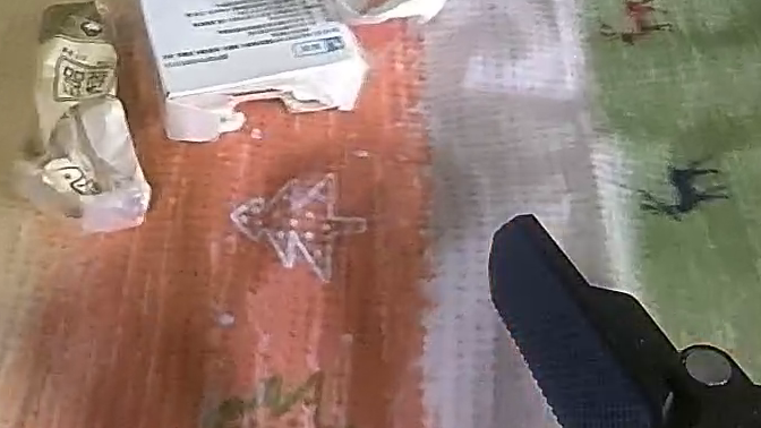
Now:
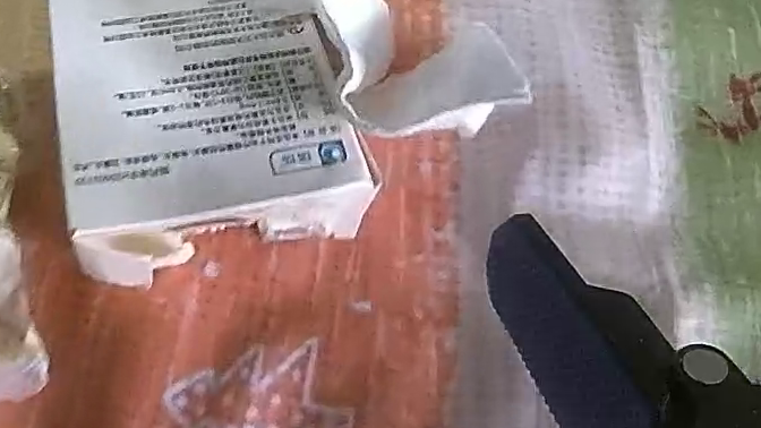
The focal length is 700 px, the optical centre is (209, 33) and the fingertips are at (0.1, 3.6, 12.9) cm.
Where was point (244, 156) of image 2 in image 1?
[276, 47]
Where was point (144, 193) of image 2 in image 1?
[212, 70]
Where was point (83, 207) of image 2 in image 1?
[172, 80]
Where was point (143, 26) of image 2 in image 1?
out of view
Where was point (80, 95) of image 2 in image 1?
[160, 15]
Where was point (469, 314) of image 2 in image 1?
[439, 156]
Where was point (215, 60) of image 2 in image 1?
out of view
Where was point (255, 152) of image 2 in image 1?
[283, 44]
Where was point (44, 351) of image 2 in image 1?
[147, 185]
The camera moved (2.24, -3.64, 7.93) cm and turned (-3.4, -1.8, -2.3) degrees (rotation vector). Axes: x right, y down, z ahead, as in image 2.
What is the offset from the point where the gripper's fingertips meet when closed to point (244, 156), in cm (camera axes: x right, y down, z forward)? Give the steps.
Match in image 1: (276, 47)
Lens distortion: small
Corrected for the turn = (276, 47) rotated by (3.4, 1.8, 2.3) degrees = (299, 9)
Disparity in y = 9 - 156 = -147 px
Pixels from centre = 9 - 33 = -24 px
Depth = (focal length * move down - pixels from centre * move ahead) / disparity = (700 * (-3.64) - (-24) * 7.93) / (-147) = (-2548 - (-190.32)) / (-147) = -2357.68 / (-147) = 16.0 cm
Right of the camera = (x - centre x) * depth / focal length = (244 - 209) * 16.0 / 700 = 0.8 cm
Down from the camera = (y - centre y) * depth / focal length = (156 - 33) * 16.0 / 700 = 2.8 cm
Offset = (right, down, depth) - fingertips = (0.8, 2.8, 16.0) - (0.1, 3.6, 12.9) = (0.7, -0.8, 3.1) cm
If I closed now, would that point be between the fingertips? no
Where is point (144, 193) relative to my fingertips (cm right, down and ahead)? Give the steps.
Match in image 1: (212, 70)
Lens distortion: small
Corrected for the turn = (212, 70) rotated by (3.4, 1.8, 2.3) degrees = (233, 29)
Disparity in y = 29 - 193 = -164 px
Pixels from centre = 29 - 33 = -4 px
Depth = (focal length * move down - pixels from centre * move ahead) / disparity = (700 * (-3.64) - (-4) * 7.93) / (-164) = (-2548 - (-31.72)) / (-164) = -2516.28 / (-164) = 15.3 cm
Right of the camera = (x - centre x) * depth / focal length = (144 - 209) * 15.3 / 700 = -1.4 cm
Down from the camera = (y - centre y) * depth / focal length = (193 - 33) * 15.3 / 700 = 3.5 cm
Offset = (right, down, depth) - fingertips = (-1.4, 3.5, 15.3) - (0.1, 3.6, 12.9) = (-1.5, -0.1, 2.4) cm
If I closed now, would that point be between the fingertips? no
